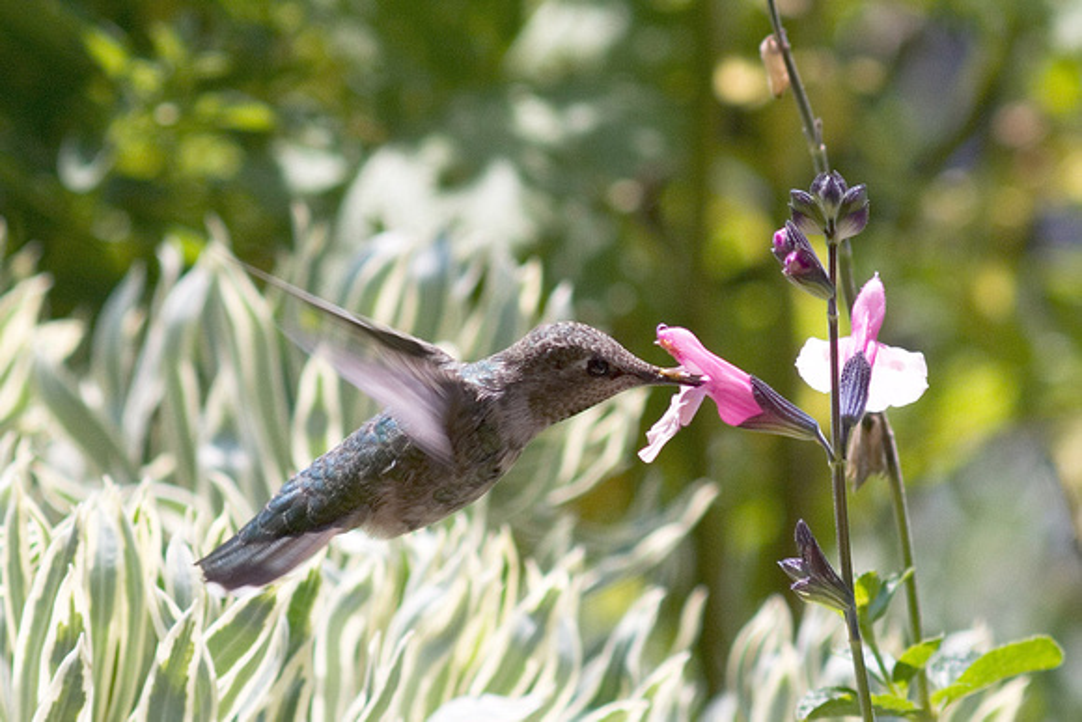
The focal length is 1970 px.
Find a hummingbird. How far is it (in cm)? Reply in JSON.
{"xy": [420, 430], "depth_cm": 35.0}
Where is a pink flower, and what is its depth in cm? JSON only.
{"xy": [726, 394], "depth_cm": 33.0}
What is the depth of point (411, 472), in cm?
36.6
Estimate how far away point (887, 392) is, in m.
0.313
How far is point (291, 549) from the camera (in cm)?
37.0
